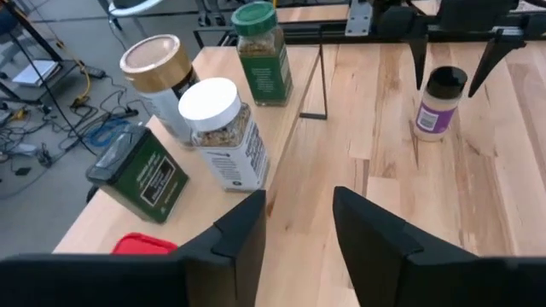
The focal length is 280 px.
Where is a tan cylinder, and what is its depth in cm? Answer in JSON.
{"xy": [158, 77], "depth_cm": 24.0}
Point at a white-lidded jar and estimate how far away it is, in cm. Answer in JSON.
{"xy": [223, 136], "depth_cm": 20.6}
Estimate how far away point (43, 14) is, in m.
3.395
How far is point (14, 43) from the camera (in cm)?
269.7
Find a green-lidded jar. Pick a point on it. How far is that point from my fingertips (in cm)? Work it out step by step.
Where the fingertips would meet: pixel (300, 204), depth ≈ 11.0 cm
Green-lidded jar: pixel (260, 53), depth ≈ 28.0 cm
Forward = object depth - fingertip depth = 28.0 - 11.0 = 17.0 cm
Right of the fingertips ≈ -2.5 cm
Down from the fingertips ≈ -12.3 cm
Total distance = √(forward² + right² + down²) = √(17.0² + (-2.5)² + (-12.3)²) = 21.1 cm
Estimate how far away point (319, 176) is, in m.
0.437
